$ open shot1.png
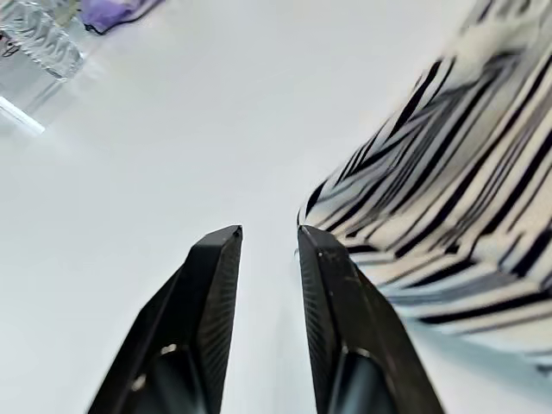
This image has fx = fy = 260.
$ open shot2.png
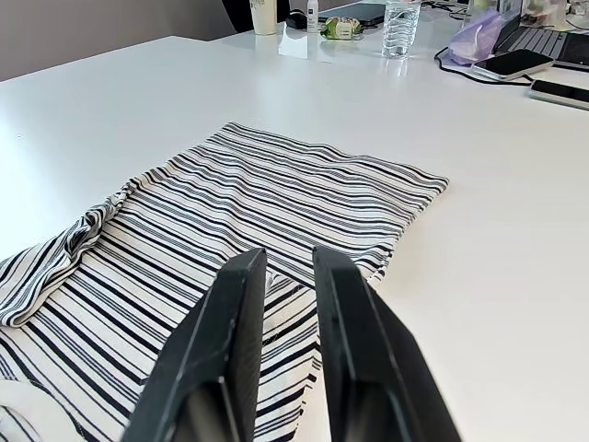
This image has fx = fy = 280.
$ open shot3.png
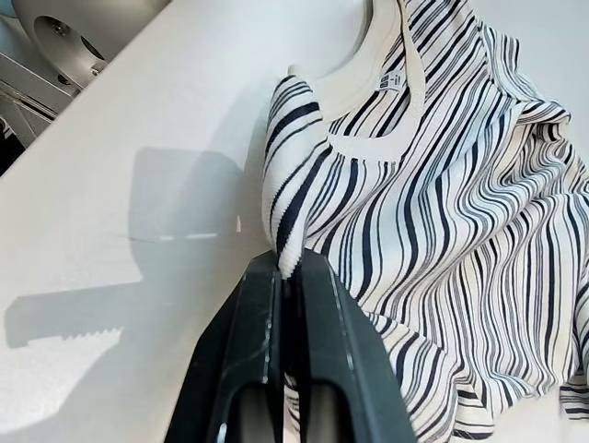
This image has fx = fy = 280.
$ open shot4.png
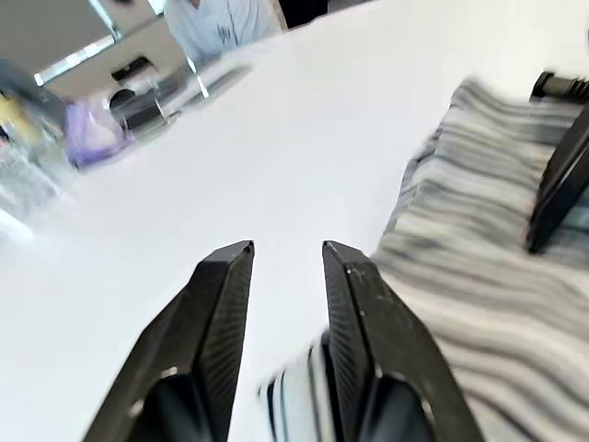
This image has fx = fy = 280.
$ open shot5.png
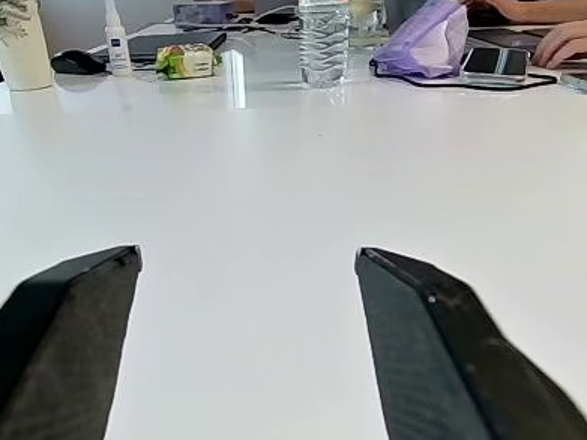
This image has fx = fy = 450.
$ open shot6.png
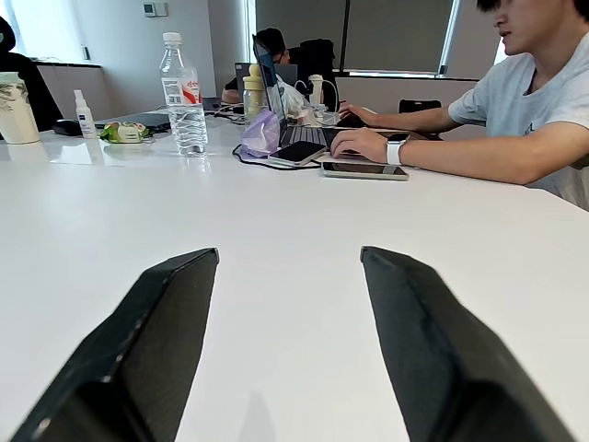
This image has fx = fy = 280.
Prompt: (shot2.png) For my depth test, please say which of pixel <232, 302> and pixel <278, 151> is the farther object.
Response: It's pixel <278, 151>.

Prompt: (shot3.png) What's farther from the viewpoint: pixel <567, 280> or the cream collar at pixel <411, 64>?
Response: pixel <567, 280>

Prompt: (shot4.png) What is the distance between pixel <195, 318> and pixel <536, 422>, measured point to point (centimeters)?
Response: Just about 10.7 centimeters.

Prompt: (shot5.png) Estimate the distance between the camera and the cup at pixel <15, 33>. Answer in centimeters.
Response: Close to 63.3 centimeters.

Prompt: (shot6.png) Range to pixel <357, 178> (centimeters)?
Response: 54.0 centimeters or so.

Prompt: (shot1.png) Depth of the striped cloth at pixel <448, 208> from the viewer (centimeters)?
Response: Estimated at 12.6 centimeters.

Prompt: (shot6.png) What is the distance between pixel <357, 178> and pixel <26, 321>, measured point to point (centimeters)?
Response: Straight line: 49.7 centimeters.

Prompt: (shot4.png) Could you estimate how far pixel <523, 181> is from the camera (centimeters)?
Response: The depth is 14.7 centimeters.

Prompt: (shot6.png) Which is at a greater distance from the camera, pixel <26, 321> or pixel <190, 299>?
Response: Pixel <26, 321>, it's more distant.

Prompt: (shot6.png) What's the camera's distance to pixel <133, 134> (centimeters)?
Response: Somewhere near 71.3 centimeters.

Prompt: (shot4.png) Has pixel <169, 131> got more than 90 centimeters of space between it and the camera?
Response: no

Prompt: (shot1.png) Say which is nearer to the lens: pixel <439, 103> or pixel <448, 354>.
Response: Pixel <448, 354> is closer to the camera.

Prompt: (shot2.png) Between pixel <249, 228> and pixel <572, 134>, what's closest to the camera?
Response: Pixel <249, 228> is nearer.

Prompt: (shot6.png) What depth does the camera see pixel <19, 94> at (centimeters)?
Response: Roughly 63.6 centimeters from the viewpoint.

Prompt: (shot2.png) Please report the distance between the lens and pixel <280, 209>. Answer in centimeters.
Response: Maybe 28.7 centimeters.

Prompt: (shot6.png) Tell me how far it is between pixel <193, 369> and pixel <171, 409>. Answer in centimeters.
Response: Around 1.5 centimeters, point to point.

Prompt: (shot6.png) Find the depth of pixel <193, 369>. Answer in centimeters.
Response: Close to 8.2 centimeters.

